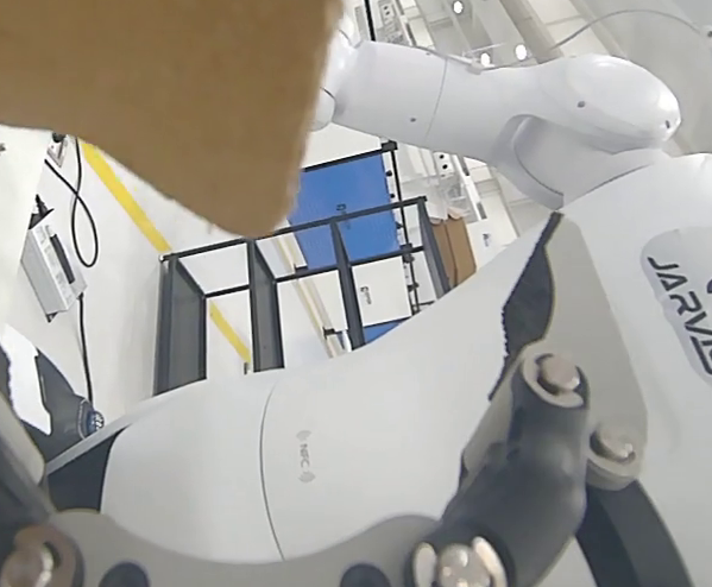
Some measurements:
> Distance between pixel (707, 481) and pixel (698, 25) please
A) 744.7 cm
B) 473.7 cm
B
> What is the distance between pixel (512, 412) and pixel (707, 112), measured point to point?
A) 276.1 cm
B) 498.3 cm
B
> Say the depth of pixel (354, 411).
A) 46.7 cm
B) 81.1 cm
C) 26.9 cm
D) 15.5 cm
A
> is pixel (686, 11) nearer to camera compared to pixel (617, 522)
A) Yes
B) No
B
> Give the range difference of pixel (707, 481) relative to pixel (512, 412).
A) 41.6 cm
B) 23.4 cm
C) 13.1 cm
B
> What's the distance from my viewpoint to pixel (707, 112)?
A) 422.9 cm
B) 260.9 cm
A
> Along the viewing direction, how far away is pixel (698, 25)?
A) 589.8 cm
B) 403.6 cm
B
> What distance separates pixel (686, 11) from pixel (354, 411)?
A) 292.0 cm
B) 477.6 cm
B
